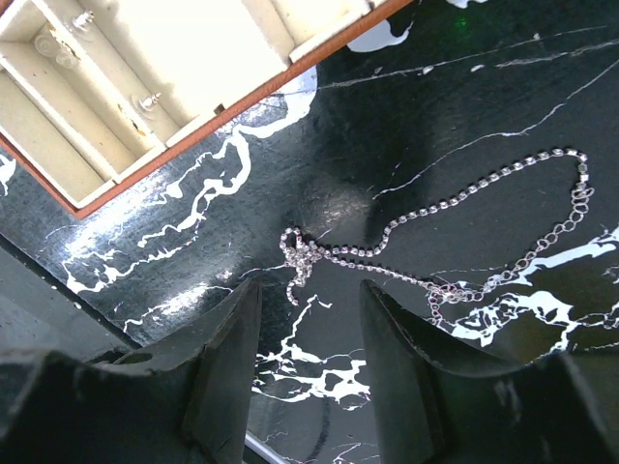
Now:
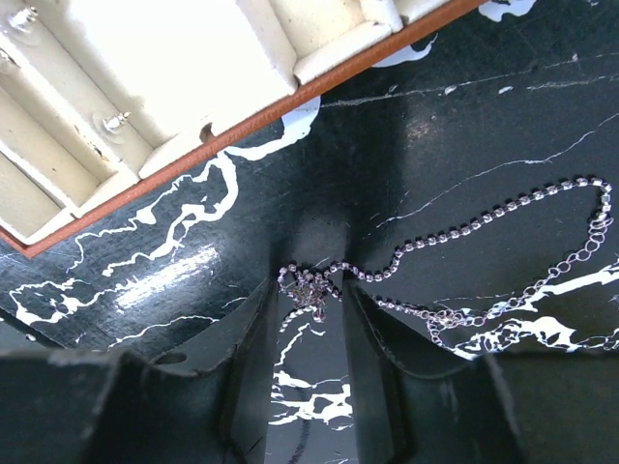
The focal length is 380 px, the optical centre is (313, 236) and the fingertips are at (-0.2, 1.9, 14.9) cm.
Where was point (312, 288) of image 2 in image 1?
[318, 259]
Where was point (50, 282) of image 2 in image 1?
[95, 253]
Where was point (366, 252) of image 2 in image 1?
[364, 224]
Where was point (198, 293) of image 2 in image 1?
[218, 264]
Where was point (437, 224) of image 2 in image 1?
[427, 196]
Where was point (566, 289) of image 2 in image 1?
[557, 262]
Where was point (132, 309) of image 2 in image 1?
[161, 280]
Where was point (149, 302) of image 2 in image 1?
[176, 272]
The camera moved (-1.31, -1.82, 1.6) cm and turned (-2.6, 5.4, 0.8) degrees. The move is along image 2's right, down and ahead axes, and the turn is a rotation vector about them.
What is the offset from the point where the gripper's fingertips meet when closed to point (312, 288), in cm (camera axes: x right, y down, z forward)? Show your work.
In image 1: (318, 259)
Lens distortion: small
Without the rotation = (318, 259) rotated by (2.6, -5.4, -0.8) degrees = (282, 242)
Shift in y = 242 − 288 = -46 px
Pixels from centre = 242 − 236 = 6 px
Depth = (focal length × move down − pixels from centre × move ahead) / shift = (380 × (-1.82) − 6 × 1.6) / (-46) = (-691.6 − 9.6) / (-46) = -701.2 / (-46) = 15.2 cm
Right of the camera = (x − centre x) × depth / focal length = (312 − 313) × 15.2 / 380 = 0.0 cm
Down from the camera = (y − centre y) × depth / focal length = (288 − 236) × 15.2 / 380 = 2.1 cm
Offset = (right, down, depth) − fingertips = (0.0, 2.1, 15.2) − (-0.2, 1.9, 14.9) = (0.2, 0.2, 0.3) cm
Between the fingers? yes
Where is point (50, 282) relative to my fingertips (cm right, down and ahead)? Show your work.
In image 1: (95, 253)
Lens distortion: small
Without the rotation = (95, 253) rotated by (2.6, -5.4, -0.8) degrees = (45, 240)
Shift in y = 240 − 282 = -42 px
Pixels from centre = 240 − 236 = 4 px
Depth = (focal length × move down − pixels from centre × move ahead) / shift = (380 × (-1.82) − 4 × 1.6) / (-42) = (-691.6 − 6.4) / (-42) = -698 / (-42) = 16.6 cm
Right of the camera = (x − centre x) × depth / focal length = (50 − 313) × 16.6 / 380 = -11.5 cm
Down from the camera = (y − centre y) × depth / focal length = (282 − 236) × 16.6 / 380 = 2.0 cm
Offset = (right, down, depth) − fingertips = (-11.5, 2.0, 16.6) − (-0.2, 1.9, 14.9) = (-11.3, 0.1, 1.7) cm
Between the fingers? no
